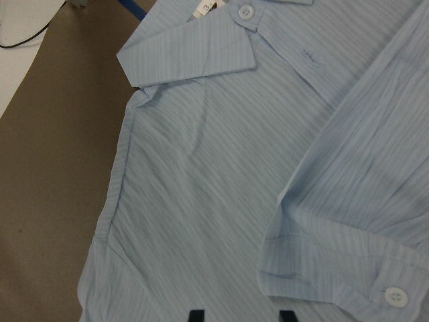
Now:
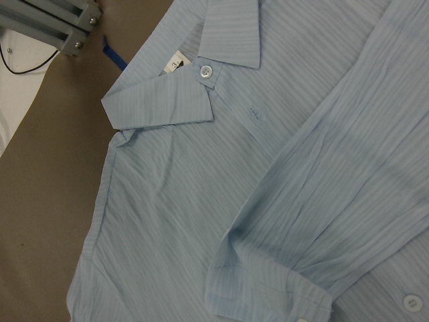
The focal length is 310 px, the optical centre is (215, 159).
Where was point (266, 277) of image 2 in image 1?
[336, 243]
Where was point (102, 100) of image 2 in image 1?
[117, 54]
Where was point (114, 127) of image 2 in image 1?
[132, 85]
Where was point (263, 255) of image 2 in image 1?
[326, 219]
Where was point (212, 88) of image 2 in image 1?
[254, 31]
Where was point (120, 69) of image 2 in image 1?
[139, 19]
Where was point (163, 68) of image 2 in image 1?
[193, 13]
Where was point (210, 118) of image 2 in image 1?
[253, 65]
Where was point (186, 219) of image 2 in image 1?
[225, 185]
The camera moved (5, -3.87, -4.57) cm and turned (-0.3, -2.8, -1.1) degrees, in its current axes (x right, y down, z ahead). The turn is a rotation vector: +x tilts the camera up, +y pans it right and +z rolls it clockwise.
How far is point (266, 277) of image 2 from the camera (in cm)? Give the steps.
Match in image 1: (336, 243)
Lens distortion: small
With the camera's turn undone = (336, 243) rotated by (0.3, 2.8, 1.1) degrees = (352, 245)
Parallax in x = 352 - 266 = 86 px
Pixels from centre = 352 - 215 = 137 px
Depth = (focal length · move right - pixels from centre · move ahead) / parallax = (310 · 5 - 137 · (-4.57)) / 86 = (1550 - (-626.09)) / 86 = 2176.09 / 86 = 25.3 cm
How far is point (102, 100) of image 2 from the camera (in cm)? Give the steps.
Match in image 1: (117, 54)
Lens distortion: small
With the camera's turn undone = (117, 54) rotated by (0.3, 2.8, 1.1) degrees = (135, 52)
Parallax in y = 52 - 100 = -48 px
Pixels from centre = 52 - 159 = -107 px
Depth = (focal length · move down - pixels from centre · move ahead) / parallax = (310 · (-3.87) - (-107) · (-4.57)) / (-48) = (-1199.7 - 488.99) / (-48) = -1688.69 / (-48) = 35.2 cm
